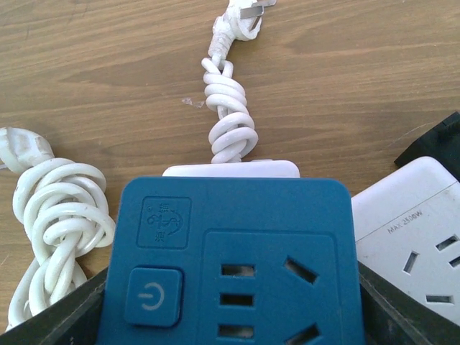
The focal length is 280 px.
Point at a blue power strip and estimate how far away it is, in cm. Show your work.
Pixel: (224, 261)
Edge pixels: (111, 260), (356, 260)
Size in pixels = 356 - 111 = 245 px
Physical size ≈ 5.9 cm
Depth = focal length · physical size / size in pixels = 280 · 5.9 / 245 = 6.7 cm
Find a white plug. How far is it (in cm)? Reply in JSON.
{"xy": [406, 215], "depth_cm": 10.4}
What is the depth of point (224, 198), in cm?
7.2
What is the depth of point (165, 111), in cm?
21.0
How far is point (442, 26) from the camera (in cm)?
18.1
